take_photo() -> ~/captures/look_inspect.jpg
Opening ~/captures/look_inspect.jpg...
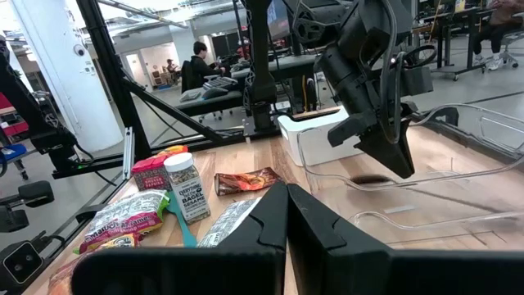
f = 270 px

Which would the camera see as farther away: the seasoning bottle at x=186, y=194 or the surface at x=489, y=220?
The seasoning bottle at x=186, y=194, by depth.
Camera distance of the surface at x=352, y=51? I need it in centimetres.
I'd say 34.2 cm.
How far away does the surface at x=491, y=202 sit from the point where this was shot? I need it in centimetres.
Around 34.6 cm.
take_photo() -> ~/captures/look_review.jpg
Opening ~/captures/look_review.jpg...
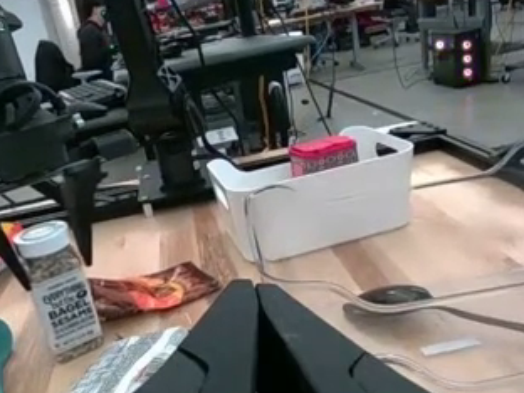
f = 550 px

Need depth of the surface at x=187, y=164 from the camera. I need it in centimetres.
Roughly 75.7 cm from the viewpoint.
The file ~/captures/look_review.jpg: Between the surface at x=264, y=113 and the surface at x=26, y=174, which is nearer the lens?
Looks like the surface at x=26, y=174.
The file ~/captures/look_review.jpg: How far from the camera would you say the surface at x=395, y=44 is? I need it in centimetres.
The surface at x=395, y=44 sits about 497.5 cm away.
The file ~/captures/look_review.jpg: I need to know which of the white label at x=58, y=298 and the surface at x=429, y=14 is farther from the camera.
The surface at x=429, y=14 is further.
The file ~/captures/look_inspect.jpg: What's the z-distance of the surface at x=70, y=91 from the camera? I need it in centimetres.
It's 343.8 cm away.
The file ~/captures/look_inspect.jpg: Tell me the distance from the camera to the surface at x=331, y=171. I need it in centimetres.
50.6 cm.
